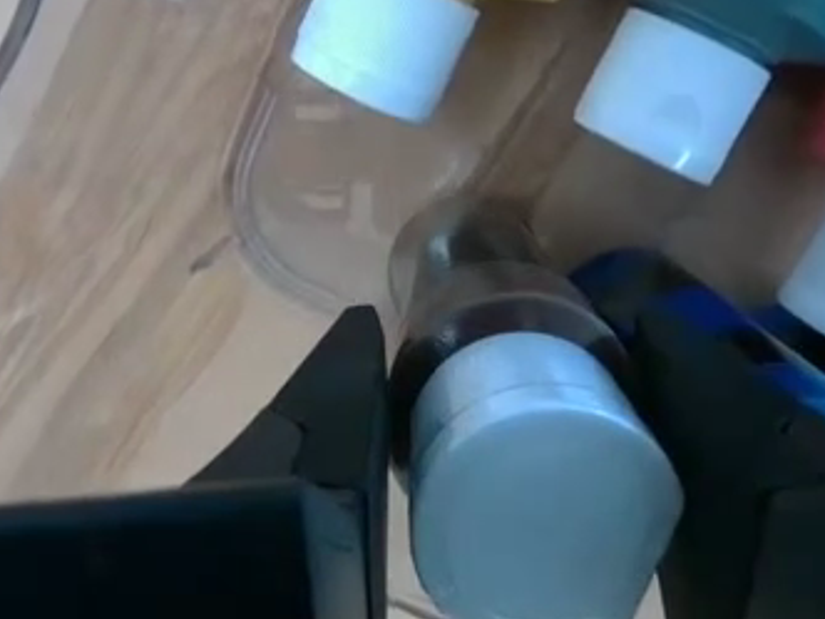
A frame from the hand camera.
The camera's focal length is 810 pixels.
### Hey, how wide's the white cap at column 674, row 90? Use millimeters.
approximately 26 mm

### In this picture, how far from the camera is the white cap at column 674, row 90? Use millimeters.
approximately 129 mm

